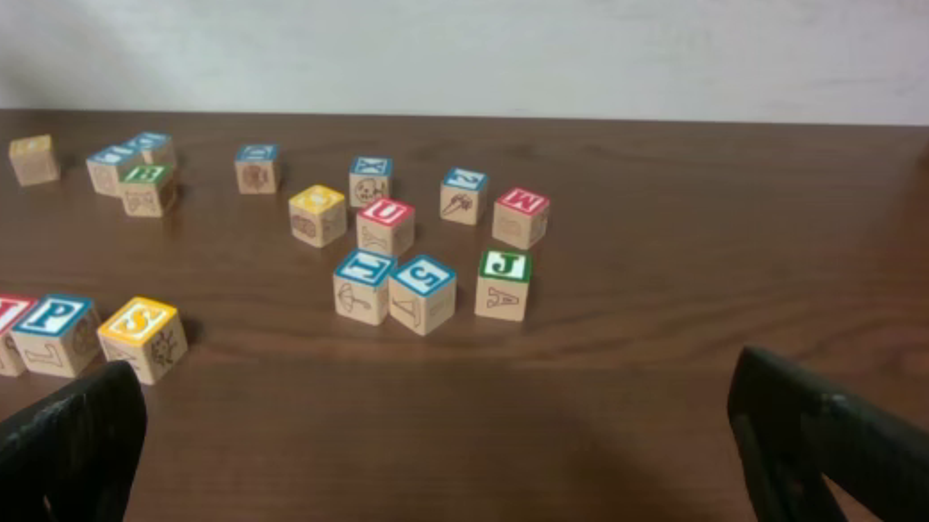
Operator: How far are you from the yellow-topped cube seen at column 141, row 332? Measure from the fingertips.
[1] 25.7 cm
[2] 65.8 cm
[3] 41.1 cm
[4] 16.0 cm
Robot: [1]
Operator: How far are you from the green block seen at column 507, row 266? Measure from the fingertips.
[1] 26.2 cm
[2] 43.2 cm
Robot: [1]
